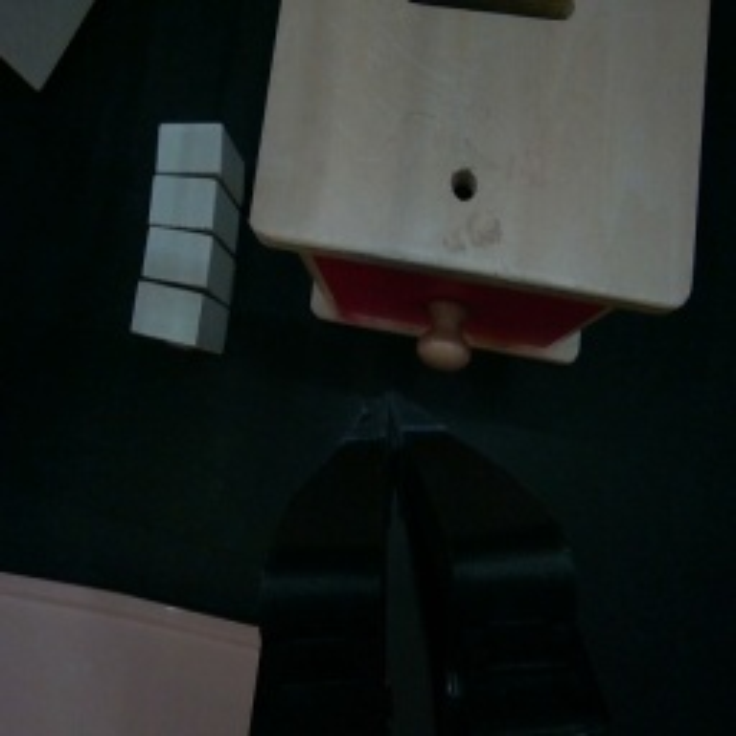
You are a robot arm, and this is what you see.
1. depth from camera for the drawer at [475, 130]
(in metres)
0.16 metres
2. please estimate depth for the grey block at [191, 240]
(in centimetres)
24 centimetres
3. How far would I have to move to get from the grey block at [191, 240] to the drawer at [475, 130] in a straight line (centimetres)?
16 centimetres
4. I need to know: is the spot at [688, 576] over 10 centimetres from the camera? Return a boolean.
True
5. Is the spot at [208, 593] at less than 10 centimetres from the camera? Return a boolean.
False
